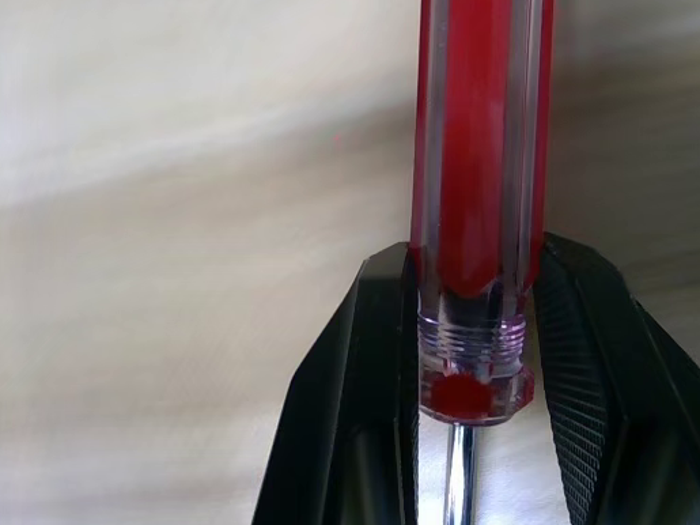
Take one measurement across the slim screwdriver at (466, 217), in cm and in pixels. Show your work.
Real size ~ 2.3 cm
Edges: (411, 215), (543, 221)
Size in the image = sqrt((543 - 411)**2 + (221 - 215)**2) = 132 px
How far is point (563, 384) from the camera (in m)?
0.08
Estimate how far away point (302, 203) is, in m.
0.12
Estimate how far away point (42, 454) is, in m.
0.13
